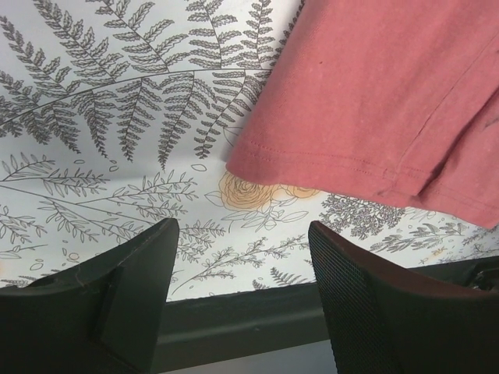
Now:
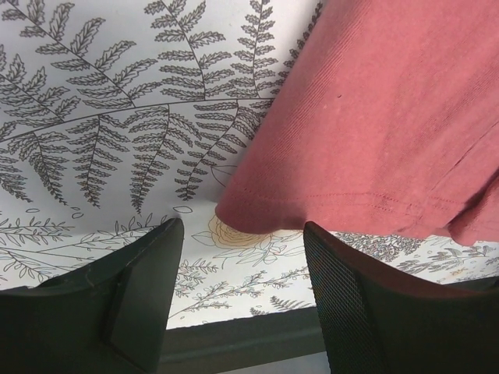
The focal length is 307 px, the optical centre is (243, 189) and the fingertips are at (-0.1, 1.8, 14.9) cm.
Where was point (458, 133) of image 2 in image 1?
[417, 104]
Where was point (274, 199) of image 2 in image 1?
[273, 152]
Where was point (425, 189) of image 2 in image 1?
[396, 155]
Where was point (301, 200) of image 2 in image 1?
[295, 156]
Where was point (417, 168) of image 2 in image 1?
[388, 135]
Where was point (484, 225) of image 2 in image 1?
[450, 192]
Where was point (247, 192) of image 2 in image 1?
[252, 144]
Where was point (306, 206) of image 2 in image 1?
[300, 162]
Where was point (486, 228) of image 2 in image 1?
[451, 197]
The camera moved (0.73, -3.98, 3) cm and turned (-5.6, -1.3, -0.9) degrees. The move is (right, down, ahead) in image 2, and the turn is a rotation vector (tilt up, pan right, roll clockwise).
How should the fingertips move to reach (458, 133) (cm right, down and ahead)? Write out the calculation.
Match in image 1: (417, 104)
Lens distortion: small
Corrected for the turn = (417, 104) rotated by (5.6, 1.3, 0.9) degrees = (434, 72)
Parallax in y = 72 - 133 = -61 px
Pixels from centre = 72 - 189 = -117 px
Depth = (focal length · move down - pixels from centre · move ahead) / parallax = (307 · (-3.98) - (-117) · 3) / (-61) = (-1221.86 - (-351)) / (-61) = -870.86 / (-61) = 14.3 cm
Right of the camera ≈ 10.2 cm
Down from the camera ≈ -2.6 cm
Offset = (right, down, depth) - fingertips = (10.2, -2.6, 14.3) - (-0.1, 1.8, 14.9) = (10.3, -4.4, -0.6) cm
Between the fingers? no
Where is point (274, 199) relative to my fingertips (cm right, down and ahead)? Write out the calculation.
Match in image 1: (273, 152)
Lens distortion: small
Corrected for the turn = (273, 152) rotated by (5.6, 1.3, 0.9) degrees = (281, 122)
Parallax in y = 122 - 199 = -77 px
Pixels from centre = 122 - 189 = -67 px
Depth = (focal length · move down - pixels from centre · move ahead) / parallax = (307 · (-3.98) - (-67) · 3) / (-77) = (-1221.86 - (-201)) / (-77) = -1020.86 / (-77) = 13.3 cm
Right of the camera = (x - centre x) · depth / focal length = (274 - 243) · 13.3 / 307 = 1.3 cm
Down from the camera = (y - centre y) · depth / focal length = (199 - 189) · 13.3 / 307 = 0.4 cm
Offset = (right, down, depth) - fingertips = (1.3, 0.4, 13.3) - (-0.1, 1.8, 14.9) = (1.4, -1.4, -1.6) cm
Between the fingers? no
